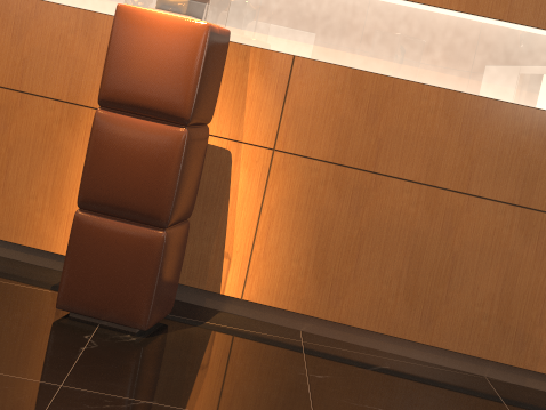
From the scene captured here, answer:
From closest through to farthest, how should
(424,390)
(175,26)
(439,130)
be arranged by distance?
(175,26) → (424,390) → (439,130)

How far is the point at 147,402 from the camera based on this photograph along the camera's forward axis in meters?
3.98

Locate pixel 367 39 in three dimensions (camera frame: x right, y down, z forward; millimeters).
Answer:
(496, -872, 5281)

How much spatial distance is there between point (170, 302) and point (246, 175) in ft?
2.70

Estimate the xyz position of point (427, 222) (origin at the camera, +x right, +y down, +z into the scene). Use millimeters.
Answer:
(816, 90, 5316)

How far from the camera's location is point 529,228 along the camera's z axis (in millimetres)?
5229

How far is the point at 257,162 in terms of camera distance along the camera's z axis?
5440 millimetres

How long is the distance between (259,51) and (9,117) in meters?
1.44

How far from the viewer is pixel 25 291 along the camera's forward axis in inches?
204

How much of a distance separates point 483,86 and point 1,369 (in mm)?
2752

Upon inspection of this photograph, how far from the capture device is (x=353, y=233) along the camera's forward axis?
5387 millimetres

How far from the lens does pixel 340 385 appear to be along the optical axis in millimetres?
4710

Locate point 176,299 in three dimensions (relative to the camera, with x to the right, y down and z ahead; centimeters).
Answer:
(-53, 52, 565)

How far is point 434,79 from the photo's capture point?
17.2 feet

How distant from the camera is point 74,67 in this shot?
18.2 feet

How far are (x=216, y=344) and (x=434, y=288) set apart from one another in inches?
47.8

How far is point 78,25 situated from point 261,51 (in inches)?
40.2

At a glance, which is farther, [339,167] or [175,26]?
[339,167]

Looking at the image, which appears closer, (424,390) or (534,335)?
(424,390)

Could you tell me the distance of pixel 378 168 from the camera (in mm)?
5330

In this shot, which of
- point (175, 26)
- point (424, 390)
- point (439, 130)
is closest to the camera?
point (175, 26)

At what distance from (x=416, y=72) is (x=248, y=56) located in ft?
2.95
